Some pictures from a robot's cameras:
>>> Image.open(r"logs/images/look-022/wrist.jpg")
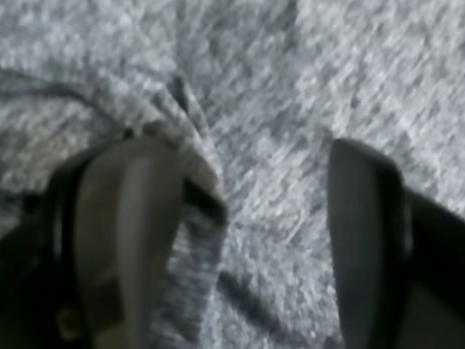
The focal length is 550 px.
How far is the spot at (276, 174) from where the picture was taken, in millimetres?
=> 173 millimeters
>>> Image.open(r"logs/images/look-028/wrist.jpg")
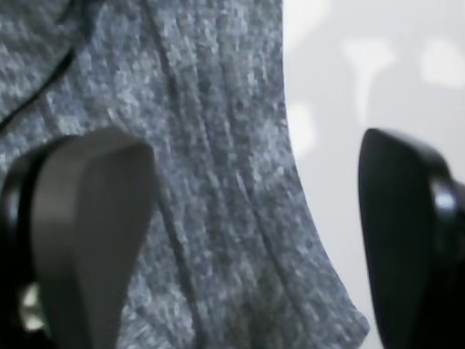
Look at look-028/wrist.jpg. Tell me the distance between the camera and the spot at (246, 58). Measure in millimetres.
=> 164 millimeters
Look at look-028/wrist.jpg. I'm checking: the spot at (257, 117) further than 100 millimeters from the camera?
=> yes
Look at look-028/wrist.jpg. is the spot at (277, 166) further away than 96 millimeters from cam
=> yes
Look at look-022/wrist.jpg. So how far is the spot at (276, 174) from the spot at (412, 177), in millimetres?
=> 48 millimeters
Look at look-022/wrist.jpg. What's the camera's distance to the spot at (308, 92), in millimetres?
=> 175 millimeters
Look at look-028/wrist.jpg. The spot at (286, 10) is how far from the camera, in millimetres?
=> 164 millimeters
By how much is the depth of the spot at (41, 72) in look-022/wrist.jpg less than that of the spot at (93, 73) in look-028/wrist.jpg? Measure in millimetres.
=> 30 millimeters
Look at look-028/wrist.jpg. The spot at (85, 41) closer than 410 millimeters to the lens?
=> yes
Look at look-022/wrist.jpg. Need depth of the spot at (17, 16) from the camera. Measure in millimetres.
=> 143 millimeters
